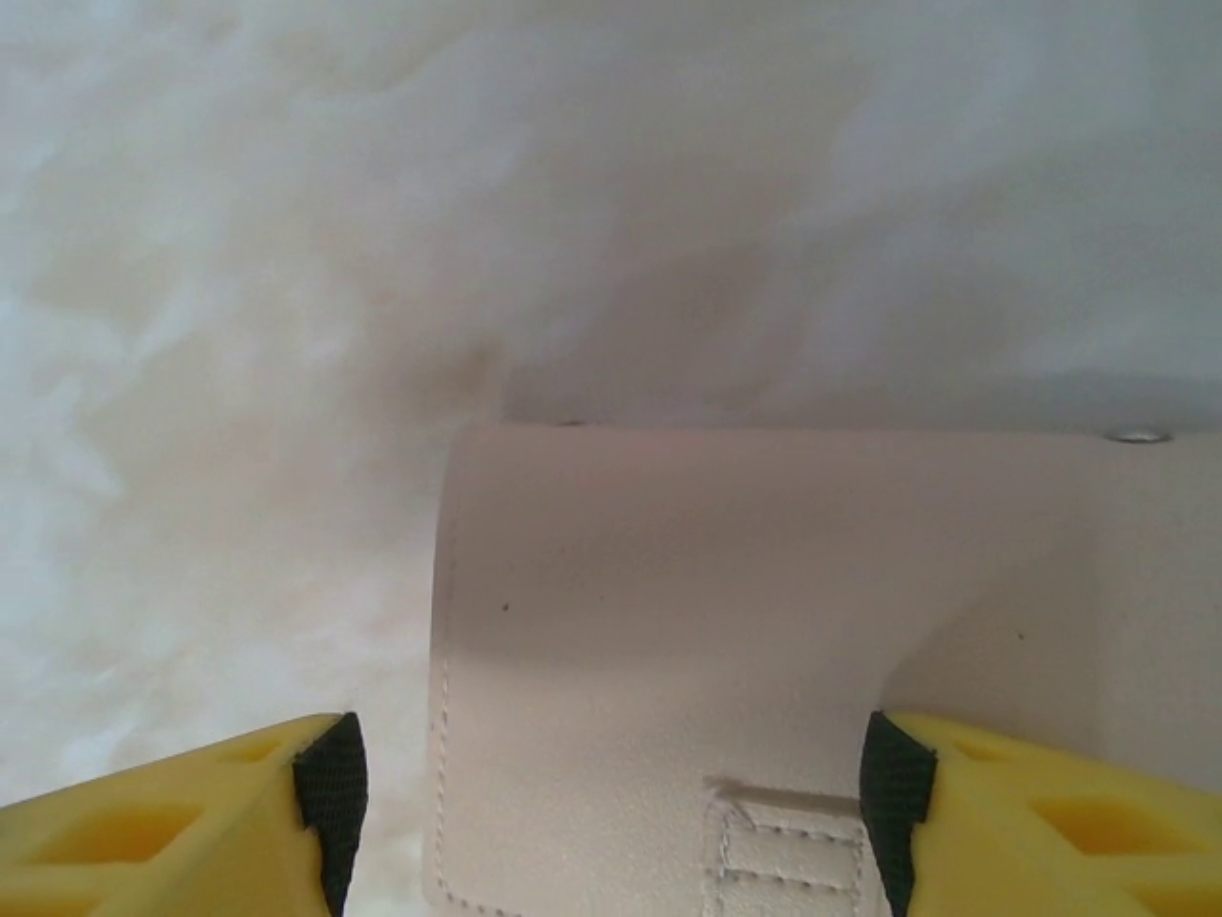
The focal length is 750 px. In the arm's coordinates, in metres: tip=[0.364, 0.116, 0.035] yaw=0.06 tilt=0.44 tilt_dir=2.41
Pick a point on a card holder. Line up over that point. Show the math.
Card holder: at (764, 612)
Where the gripper would land: (634, 721)
Gap right in the image ≈ 0.017 m
Gap up in the image ≈ 0.016 m
Image right, in the arm's axes = (cos(yaw), sin(yaw)) = (cos(0.06), sin(0.06)) = (0.998, 0.060)
Image up, in the arm's axes = (-sin(yaw), cos(yaw)) = (-0.060, 0.998)
Move = gap right × image right + gap up × image up = 0.017 × (0.998, 0.060) + 0.016 × (-0.060, 0.998) = (0.016, 0.017) m
New position = tip + move = (0.364, 0.116) + (0.016, 0.017) = (0.380, 0.133) m
Length of the move = √(0.016² + 0.017²) = 0.023 m
Lined up before moving (within 0.02 m)? 0.023 ≥ 0.02, so no
